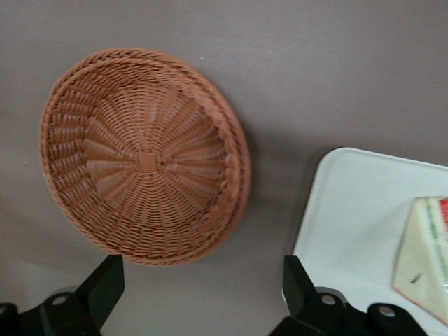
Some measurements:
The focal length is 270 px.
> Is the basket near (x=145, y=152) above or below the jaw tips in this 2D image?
In the 2D image, the basket near (x=145, y=152) is above the jaw tips.
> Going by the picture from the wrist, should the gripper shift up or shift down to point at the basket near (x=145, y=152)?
It's up.
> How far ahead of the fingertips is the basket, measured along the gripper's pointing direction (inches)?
It's 9.2 inches.
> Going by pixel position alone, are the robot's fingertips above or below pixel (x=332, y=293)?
The robot's fingertips appear above pixel (x=332, y=293) in the picture.
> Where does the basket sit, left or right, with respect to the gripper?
From what I can see, left.
